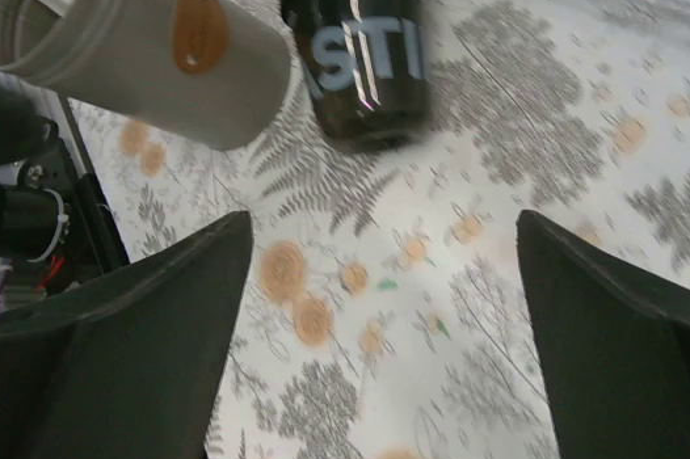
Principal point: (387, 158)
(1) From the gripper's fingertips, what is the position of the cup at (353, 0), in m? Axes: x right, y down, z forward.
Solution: (-0.017, -0.102, 0.122)
